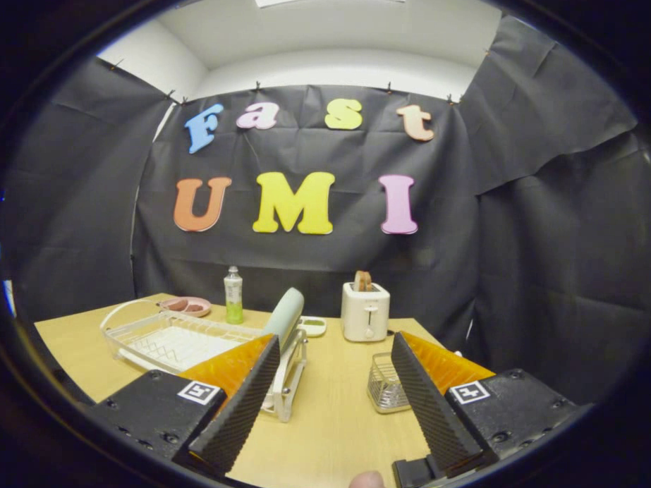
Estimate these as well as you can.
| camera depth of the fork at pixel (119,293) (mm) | Not in view |
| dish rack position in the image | (178,340) |
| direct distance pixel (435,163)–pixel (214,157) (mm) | 1048 |
